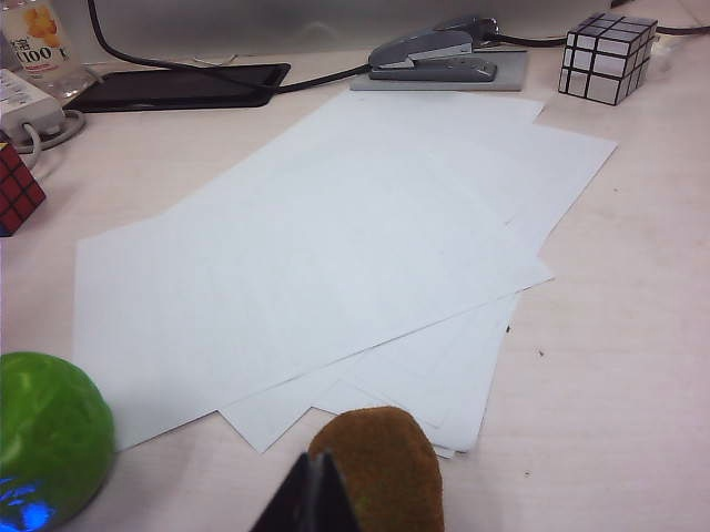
camera to the spot at pixel column 500, row 321 distance pls
[cm] Use a full sentence. -> The camera's distance to the spot at pixel column 500, row 321 comes out to 29.7 centimeters.
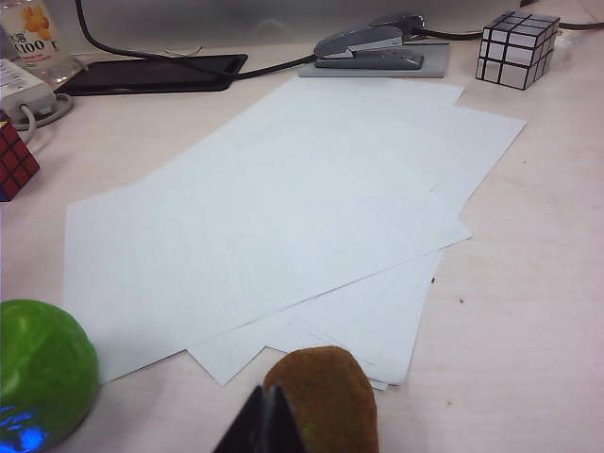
camera to the small brown oval kiwi at column 326, row 395 distance pls
[cm] Use a full sentence. -> The camera's distance to the small brown oval kiwi at column 326, row 395 comes out to 19.2 centimeters.
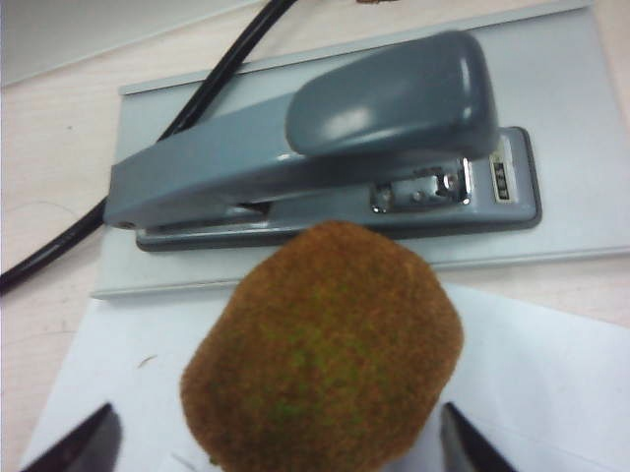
camera to the white paper sheet at column 551, row 373 distance pls
[cm] Use a full sentence. -> The camera's distance to the white paper sheet at column 551, row 373 comes out to 12.5 centimeters.
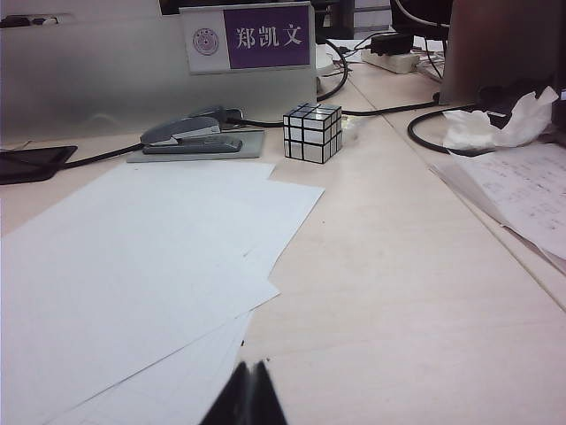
camera to the spot at pixel column 249, row 366 distance pls
[cm] Use a full sentence. -> The camera's distance to the spot at pixel column 249, row 366 comes out to 9.1 centimeters.
